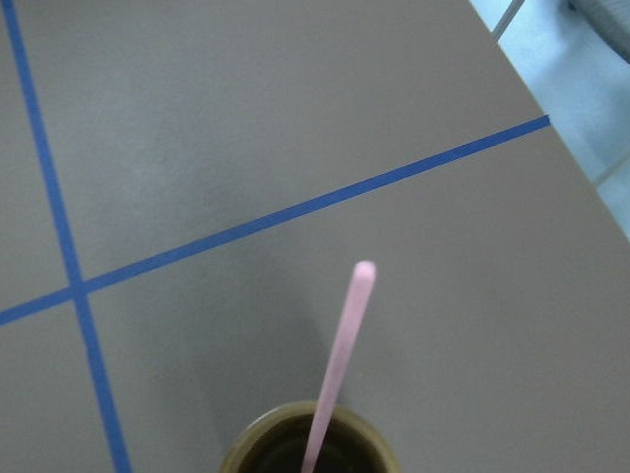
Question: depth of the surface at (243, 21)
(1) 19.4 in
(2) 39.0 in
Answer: 1

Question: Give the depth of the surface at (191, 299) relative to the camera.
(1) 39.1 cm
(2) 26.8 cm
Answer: 1

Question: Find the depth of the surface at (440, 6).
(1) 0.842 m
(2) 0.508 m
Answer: 2

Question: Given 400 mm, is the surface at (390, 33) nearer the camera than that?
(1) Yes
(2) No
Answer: 2

